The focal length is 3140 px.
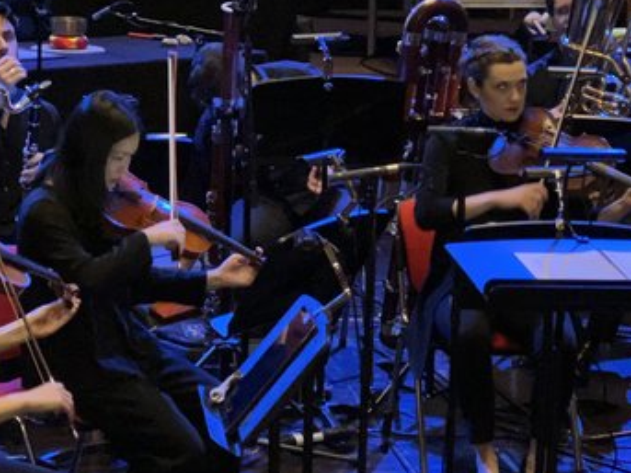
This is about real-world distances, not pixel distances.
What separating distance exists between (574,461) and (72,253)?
217 cm

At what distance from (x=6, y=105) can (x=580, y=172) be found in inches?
99.7

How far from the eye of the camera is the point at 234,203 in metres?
11.5

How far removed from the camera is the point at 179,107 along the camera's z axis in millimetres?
15761

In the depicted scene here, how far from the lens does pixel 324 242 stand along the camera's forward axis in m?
7.50

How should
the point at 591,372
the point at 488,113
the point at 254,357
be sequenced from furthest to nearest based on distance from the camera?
the point at 591,372 > the point at 488,113 > the point at 254,357

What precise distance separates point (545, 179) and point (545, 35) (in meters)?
3.50

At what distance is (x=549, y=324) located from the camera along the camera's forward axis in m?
7.37

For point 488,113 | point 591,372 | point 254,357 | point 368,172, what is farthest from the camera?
point 591,372

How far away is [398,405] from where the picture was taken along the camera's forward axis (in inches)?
430

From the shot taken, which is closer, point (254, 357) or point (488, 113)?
point (254, 357)

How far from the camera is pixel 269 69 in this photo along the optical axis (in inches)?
469

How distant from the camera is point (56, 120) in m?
11.8

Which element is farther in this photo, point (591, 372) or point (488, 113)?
point (591, 372)

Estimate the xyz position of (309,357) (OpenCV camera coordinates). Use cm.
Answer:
(-1, 25, 644)

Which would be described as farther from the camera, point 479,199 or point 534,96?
point 534,96

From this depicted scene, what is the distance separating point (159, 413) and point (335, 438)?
1.97 m

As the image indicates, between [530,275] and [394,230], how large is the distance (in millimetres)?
4007

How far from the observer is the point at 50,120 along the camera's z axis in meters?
11.7

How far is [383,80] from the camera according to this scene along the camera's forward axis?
10.0 m

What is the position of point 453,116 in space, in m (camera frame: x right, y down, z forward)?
(0.47, -0.40, 10.63)

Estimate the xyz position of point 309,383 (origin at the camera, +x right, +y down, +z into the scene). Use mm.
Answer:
(-12, 314, 6696)

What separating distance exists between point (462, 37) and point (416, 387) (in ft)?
5.41
